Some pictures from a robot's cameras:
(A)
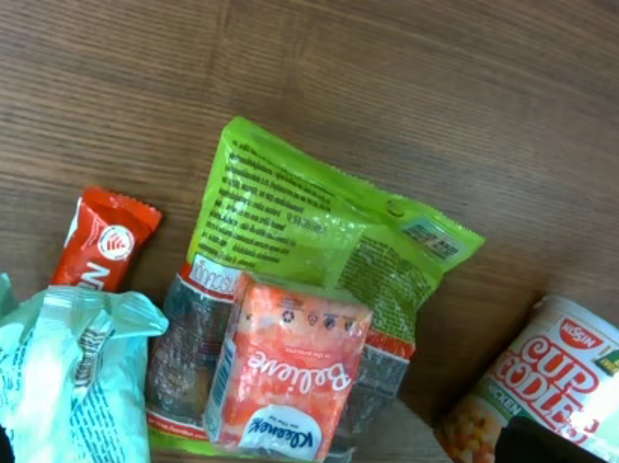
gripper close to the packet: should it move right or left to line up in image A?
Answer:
Left
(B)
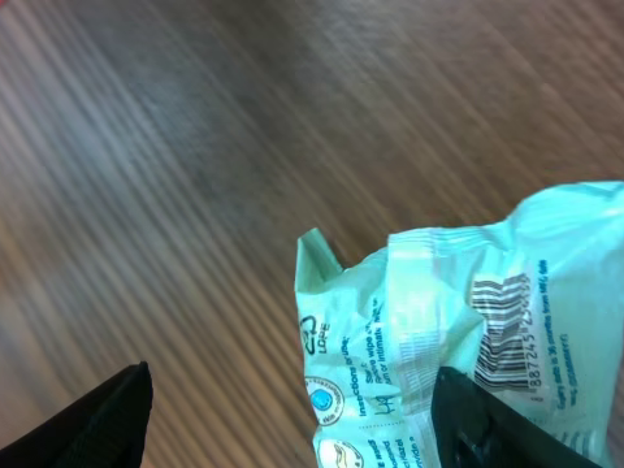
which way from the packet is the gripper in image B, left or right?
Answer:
Left
